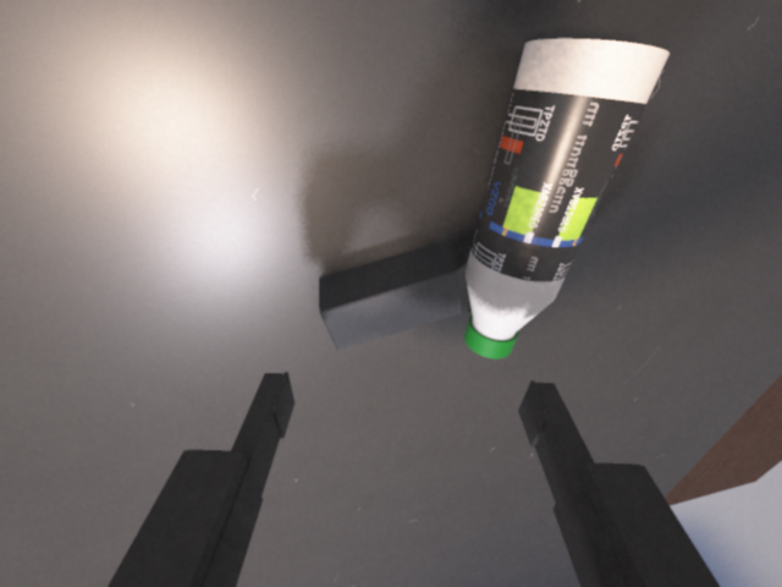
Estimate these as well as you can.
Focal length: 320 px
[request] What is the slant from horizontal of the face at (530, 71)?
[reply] 85 degrees
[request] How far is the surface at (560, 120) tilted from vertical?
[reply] 48 degrees
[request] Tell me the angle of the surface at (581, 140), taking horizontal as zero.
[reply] 21 degrees
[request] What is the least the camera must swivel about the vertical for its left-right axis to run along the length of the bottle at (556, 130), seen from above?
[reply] 84 degrees
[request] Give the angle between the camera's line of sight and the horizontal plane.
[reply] 54 degrees
